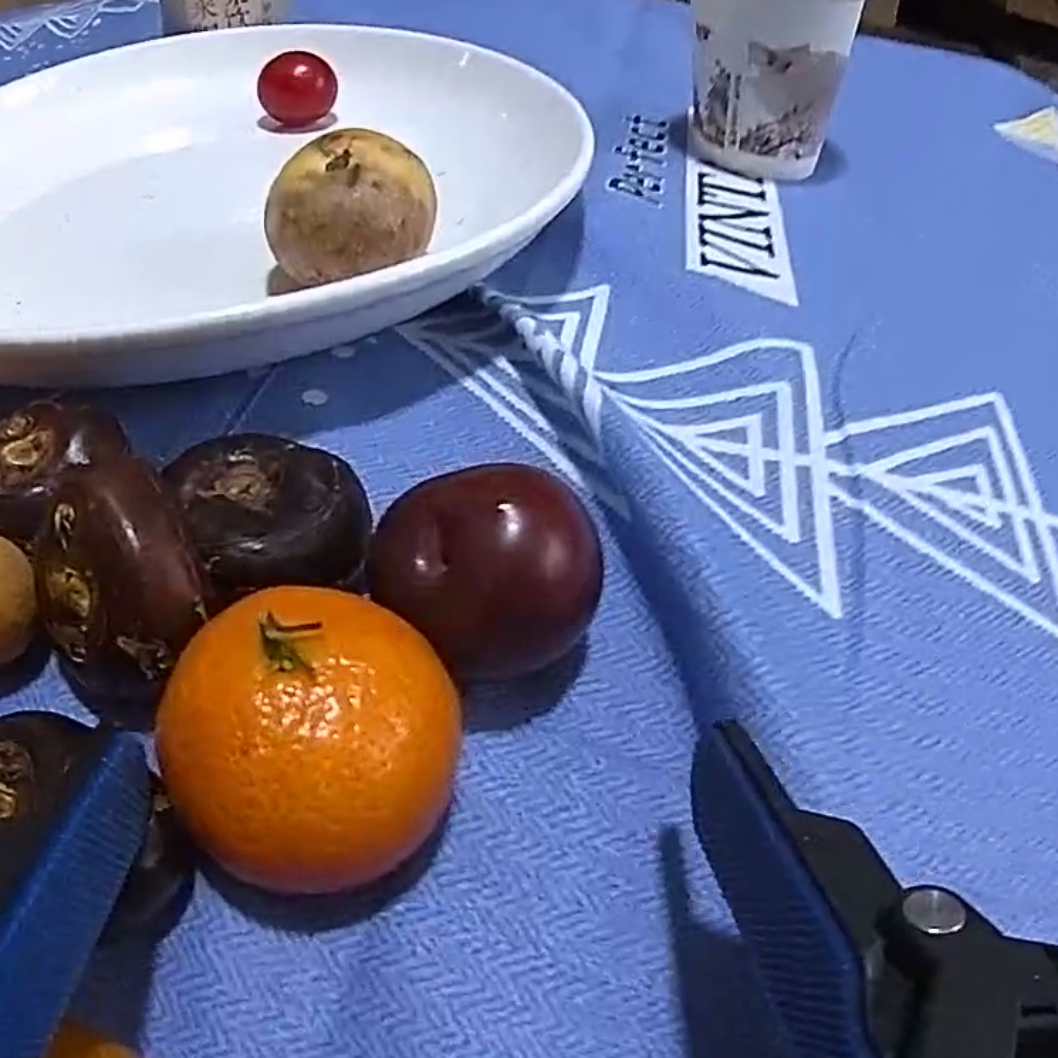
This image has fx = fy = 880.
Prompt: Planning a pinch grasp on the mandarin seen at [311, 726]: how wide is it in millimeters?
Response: Roughly 43 millimetres

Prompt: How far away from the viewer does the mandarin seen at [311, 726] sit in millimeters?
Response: Roughly 112 millimetres

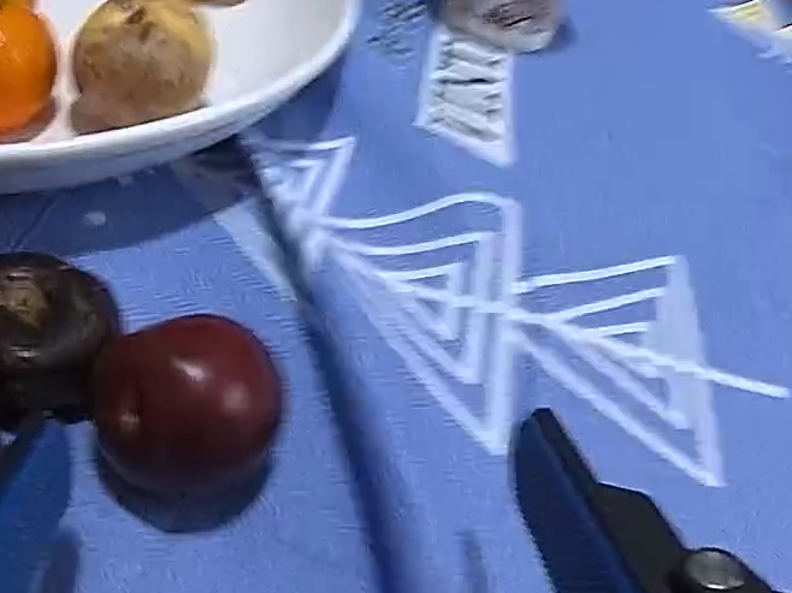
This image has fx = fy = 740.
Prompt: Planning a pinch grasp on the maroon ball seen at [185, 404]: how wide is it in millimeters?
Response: Roughly 37 millimetres

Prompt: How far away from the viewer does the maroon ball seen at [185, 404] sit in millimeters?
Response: Roughly 136 millimetres

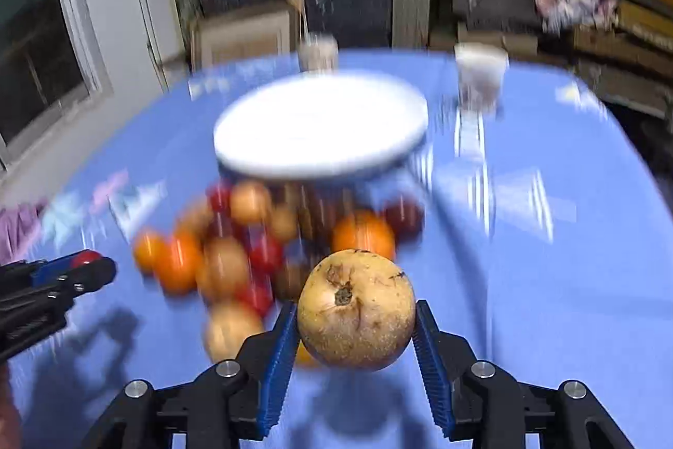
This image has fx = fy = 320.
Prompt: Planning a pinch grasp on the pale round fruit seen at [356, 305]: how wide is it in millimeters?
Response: Roughly 42 millimetres

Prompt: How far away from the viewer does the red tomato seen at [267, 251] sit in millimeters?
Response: Roughly 231 millimetres

